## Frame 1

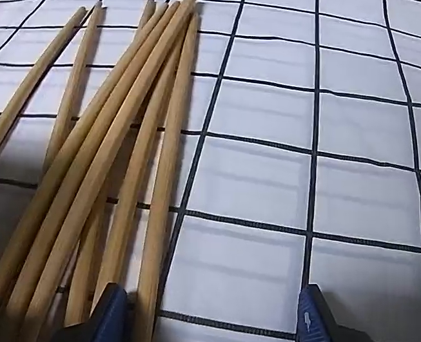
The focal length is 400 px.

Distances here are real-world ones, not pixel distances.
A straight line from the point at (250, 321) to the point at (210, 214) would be 4.2 centimeters long.
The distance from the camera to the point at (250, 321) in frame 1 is 12.0 centimeters.
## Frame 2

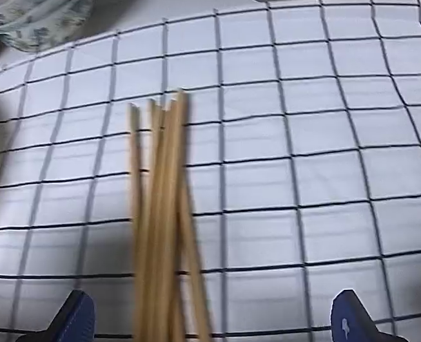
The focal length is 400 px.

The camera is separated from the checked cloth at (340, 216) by 23.5 centimeters.
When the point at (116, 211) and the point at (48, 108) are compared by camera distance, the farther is the point at (48, 108).
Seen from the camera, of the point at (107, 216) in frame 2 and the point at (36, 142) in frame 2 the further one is the point at (36, 142) in frame 2.
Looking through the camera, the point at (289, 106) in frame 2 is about 29.4 centimeters away.
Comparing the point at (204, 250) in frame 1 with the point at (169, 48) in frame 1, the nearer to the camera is the point at (204, 250) in frame 1.
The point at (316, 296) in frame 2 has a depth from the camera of 21.0 centimeters.
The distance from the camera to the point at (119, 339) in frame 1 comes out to 10.6 centimeters.
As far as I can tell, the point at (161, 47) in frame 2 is 34.1 centimeters from the camera.
